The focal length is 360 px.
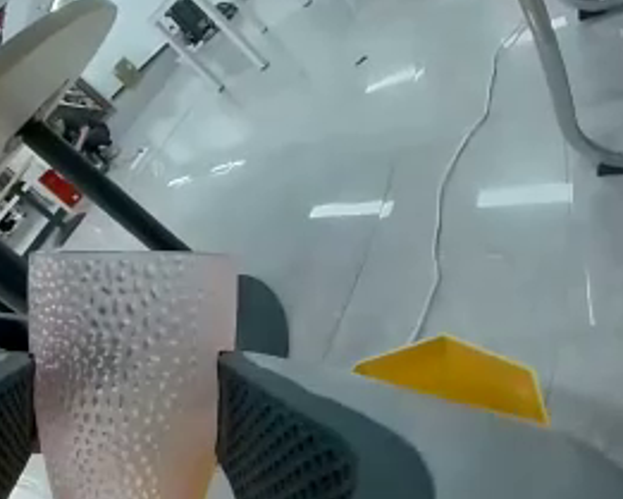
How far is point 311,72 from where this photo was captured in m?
1.843

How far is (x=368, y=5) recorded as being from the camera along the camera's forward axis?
1.891 metres

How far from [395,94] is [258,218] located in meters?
0.630

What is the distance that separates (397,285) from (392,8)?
1.469 m

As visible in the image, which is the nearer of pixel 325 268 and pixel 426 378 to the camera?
pixel 426 378

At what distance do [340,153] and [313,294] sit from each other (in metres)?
0.522

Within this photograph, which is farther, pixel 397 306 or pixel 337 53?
pixel 337 53

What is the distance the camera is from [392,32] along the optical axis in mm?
1523

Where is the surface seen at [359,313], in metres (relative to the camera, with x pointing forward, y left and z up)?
(0.849, -0.104, -0.136)

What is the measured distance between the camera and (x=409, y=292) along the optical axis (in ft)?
2.646

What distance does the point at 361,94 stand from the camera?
139.7 cm

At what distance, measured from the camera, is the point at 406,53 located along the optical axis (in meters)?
1.348

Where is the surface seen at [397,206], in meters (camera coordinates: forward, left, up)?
(0.965, -0.211, 0.100)

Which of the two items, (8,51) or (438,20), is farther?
(438,20)

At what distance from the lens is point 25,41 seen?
0.242 meters

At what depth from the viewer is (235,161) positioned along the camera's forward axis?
179.2cm

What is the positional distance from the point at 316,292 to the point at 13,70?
0.821m

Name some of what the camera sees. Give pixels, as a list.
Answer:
- cup (132, 397)
